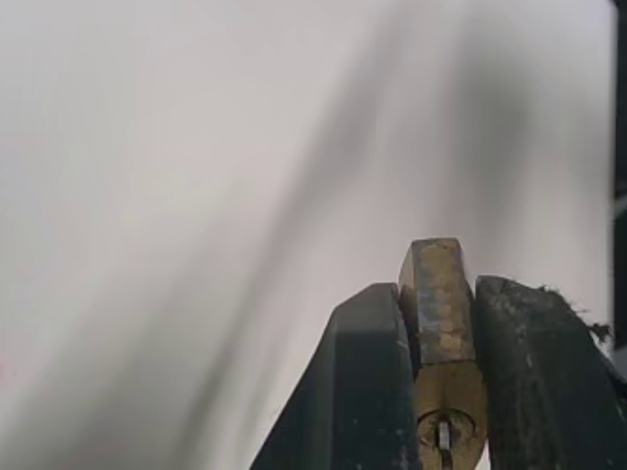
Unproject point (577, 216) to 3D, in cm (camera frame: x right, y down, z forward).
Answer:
(11.8, -0.8, 32.3)

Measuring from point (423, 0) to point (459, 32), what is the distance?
0.074 feet

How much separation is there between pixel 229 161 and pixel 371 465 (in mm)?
152

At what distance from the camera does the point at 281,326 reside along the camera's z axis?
0.190 metres

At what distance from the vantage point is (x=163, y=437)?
0.157 meters

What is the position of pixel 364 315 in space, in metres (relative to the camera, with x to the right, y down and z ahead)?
(0.006, 0.010, 0.089)

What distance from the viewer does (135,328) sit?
0.548 feet

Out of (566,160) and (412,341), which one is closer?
(412,341)

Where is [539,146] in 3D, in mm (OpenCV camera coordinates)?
(105, -41, 336)

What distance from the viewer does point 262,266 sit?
196 mm

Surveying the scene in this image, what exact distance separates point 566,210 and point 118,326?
21.8cm

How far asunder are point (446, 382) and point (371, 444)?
0.022m

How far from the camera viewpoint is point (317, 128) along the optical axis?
239 millimetres

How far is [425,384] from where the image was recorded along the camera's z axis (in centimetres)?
8.4

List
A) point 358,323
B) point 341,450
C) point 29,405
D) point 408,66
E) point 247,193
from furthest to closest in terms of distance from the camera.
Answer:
point 408,66 → point 247,193 → point 29,405 → point 358,323 → point 341,450

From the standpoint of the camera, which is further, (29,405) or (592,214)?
(592,214)

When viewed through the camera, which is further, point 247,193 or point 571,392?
point 247,193

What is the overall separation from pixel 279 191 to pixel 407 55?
0.385ft

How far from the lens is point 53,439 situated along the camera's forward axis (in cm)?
14.4

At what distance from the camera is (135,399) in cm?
15.8

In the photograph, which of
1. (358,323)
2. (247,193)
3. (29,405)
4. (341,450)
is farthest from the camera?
(247,193)

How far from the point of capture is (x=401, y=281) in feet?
0.336

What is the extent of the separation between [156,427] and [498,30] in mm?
295
